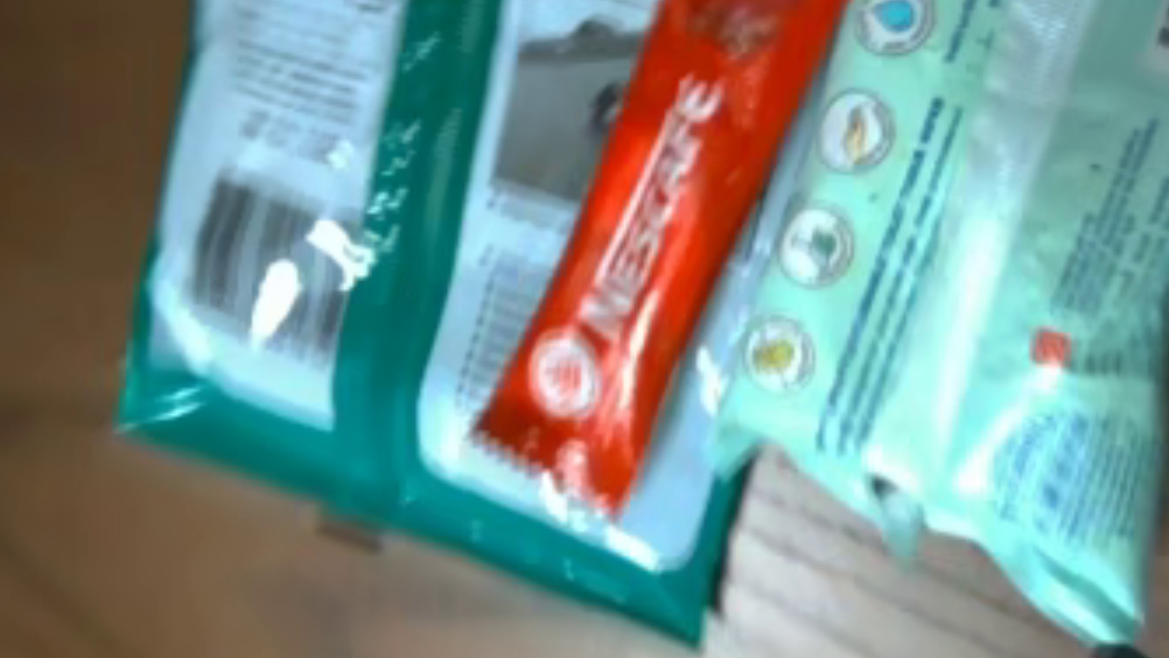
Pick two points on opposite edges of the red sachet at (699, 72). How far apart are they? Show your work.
True span ~ 2.7 cm
Edges: (647, 48), (793, 115)
Span in the image = sqrt((793 - 647)**2 + (115 - 48)**2) = 161 px
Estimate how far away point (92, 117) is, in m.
0.25
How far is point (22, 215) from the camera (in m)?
0.26
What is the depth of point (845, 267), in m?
0.18
